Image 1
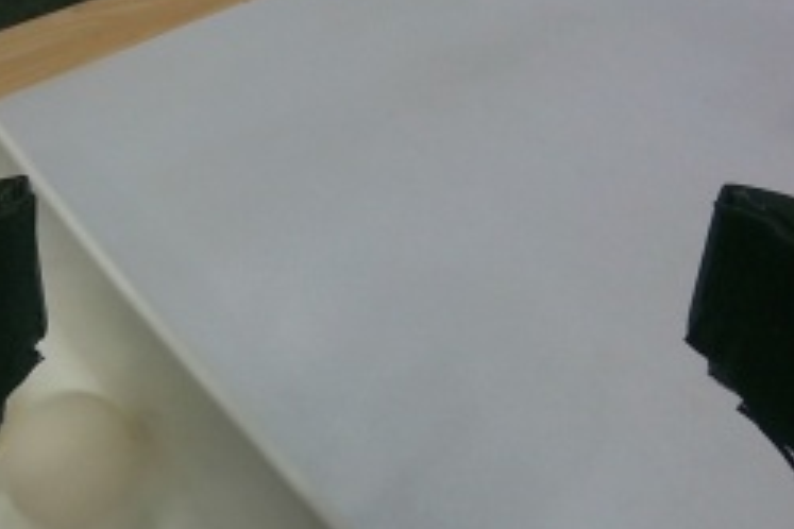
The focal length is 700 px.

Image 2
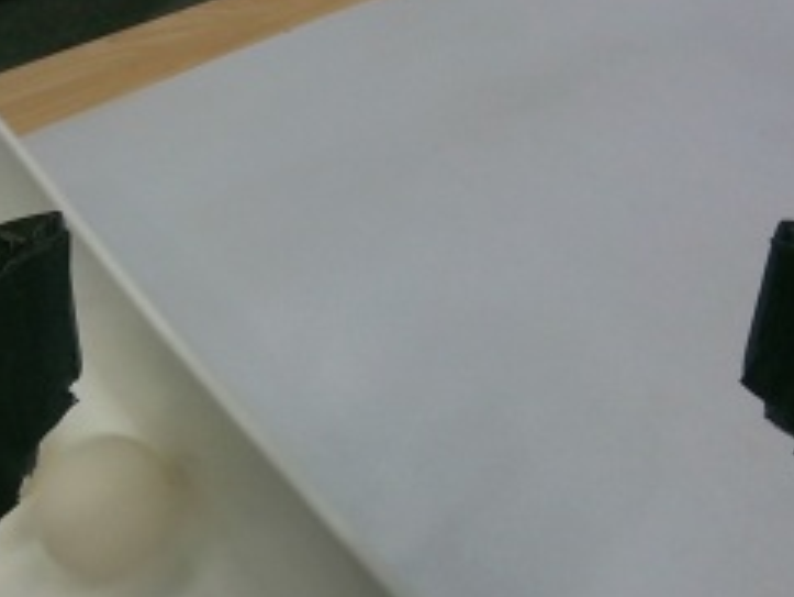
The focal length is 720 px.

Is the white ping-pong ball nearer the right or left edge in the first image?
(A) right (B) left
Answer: (B)
